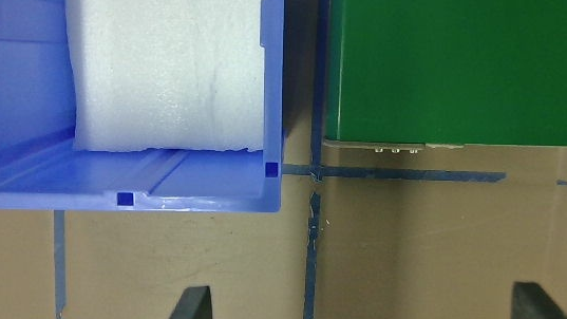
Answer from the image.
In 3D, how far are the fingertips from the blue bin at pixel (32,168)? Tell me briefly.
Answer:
305mm.
